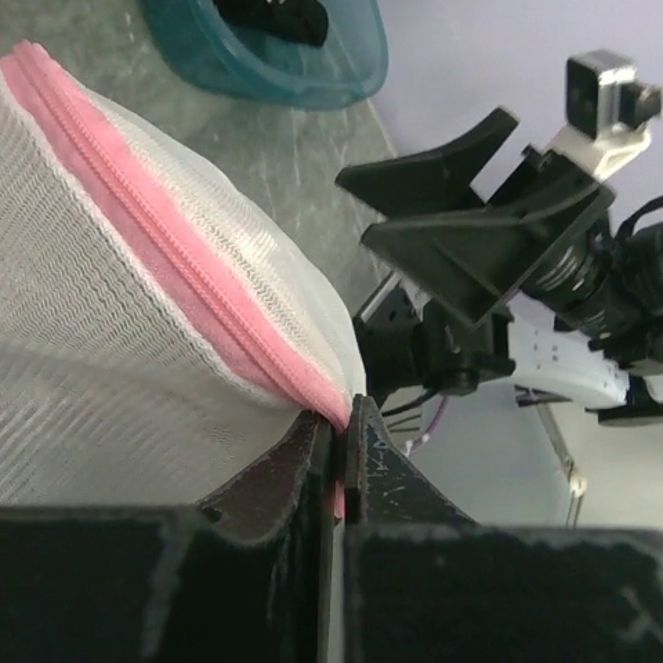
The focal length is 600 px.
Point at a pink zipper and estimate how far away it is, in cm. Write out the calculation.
Pixel: (207, 290)
Opposite edges: (9, 56), (308, 407)
Span in the image = sqrt((308 - 9)**2 + (407 - 56)**2) = 461 px
Real span ~ 10.3 cm
Depth = focal length * real span / span in the image = 600 * 10.3 / 461 = 13.4 cm
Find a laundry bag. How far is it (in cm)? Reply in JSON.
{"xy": [69, 330], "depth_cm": 13.7}
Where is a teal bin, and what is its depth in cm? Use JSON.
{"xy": [241, 62], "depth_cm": 42.1}
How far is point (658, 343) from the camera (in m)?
0.414
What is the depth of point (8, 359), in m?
0.140
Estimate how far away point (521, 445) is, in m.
0.879
